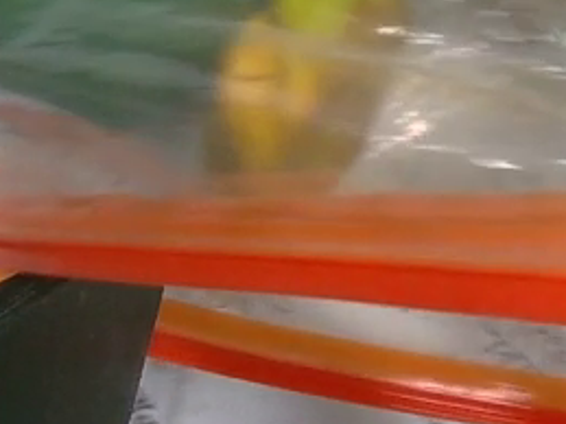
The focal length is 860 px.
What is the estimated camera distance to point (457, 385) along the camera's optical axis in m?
0.18

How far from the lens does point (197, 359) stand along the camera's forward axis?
0.18m

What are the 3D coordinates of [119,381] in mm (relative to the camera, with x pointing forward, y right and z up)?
(135, -24, -25)

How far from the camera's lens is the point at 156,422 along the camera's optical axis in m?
0.18

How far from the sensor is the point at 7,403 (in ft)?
0.33

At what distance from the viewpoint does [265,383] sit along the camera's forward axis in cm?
18.2

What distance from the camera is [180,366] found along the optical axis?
18.3cm

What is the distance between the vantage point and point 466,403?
17.8 centimetres

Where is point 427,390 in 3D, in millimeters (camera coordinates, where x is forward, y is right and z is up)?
(179, 30, -37)

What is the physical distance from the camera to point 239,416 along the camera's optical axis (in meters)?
0.18

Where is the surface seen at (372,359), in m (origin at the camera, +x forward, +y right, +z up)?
(0.180, 0.019, -0.030)

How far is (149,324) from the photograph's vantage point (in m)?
0.15
